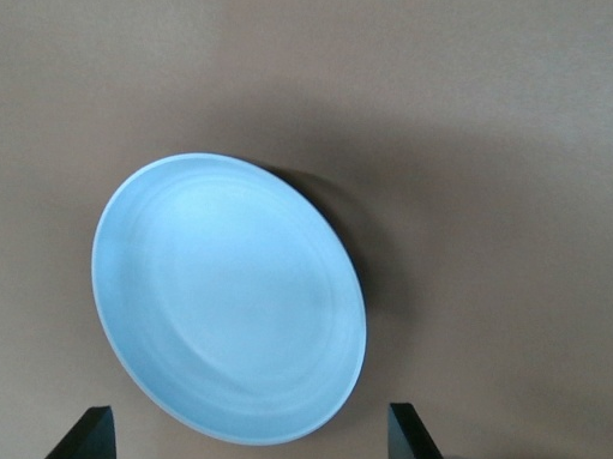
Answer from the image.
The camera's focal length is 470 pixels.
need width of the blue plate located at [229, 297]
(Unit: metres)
0.198 metres
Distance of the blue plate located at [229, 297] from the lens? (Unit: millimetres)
323 millimetres
